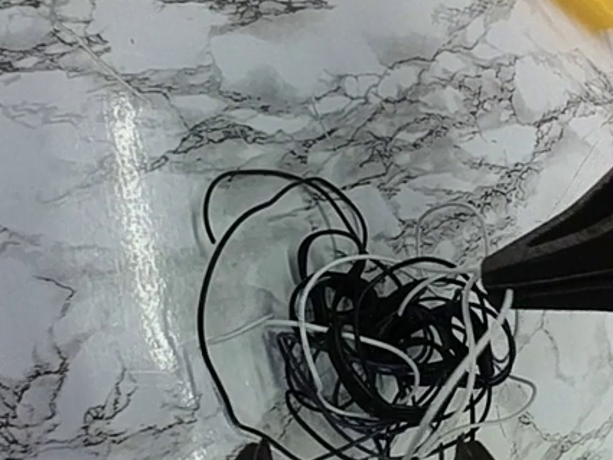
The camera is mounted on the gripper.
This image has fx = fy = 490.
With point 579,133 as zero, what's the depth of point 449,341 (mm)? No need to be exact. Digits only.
-116
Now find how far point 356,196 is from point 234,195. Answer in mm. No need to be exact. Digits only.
60
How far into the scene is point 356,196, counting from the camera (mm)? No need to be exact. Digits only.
232
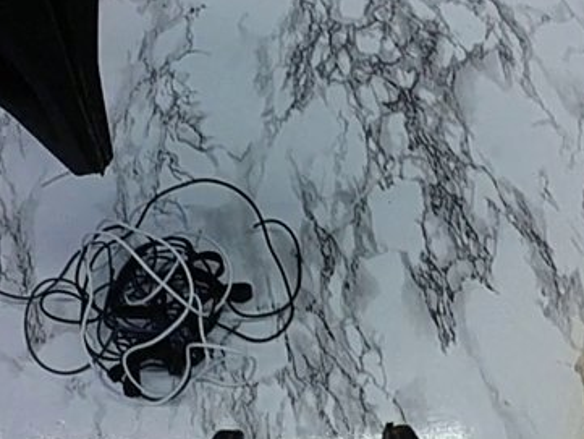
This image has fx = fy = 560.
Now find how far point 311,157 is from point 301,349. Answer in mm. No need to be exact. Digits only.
137
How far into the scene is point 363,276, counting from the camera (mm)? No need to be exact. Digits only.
368
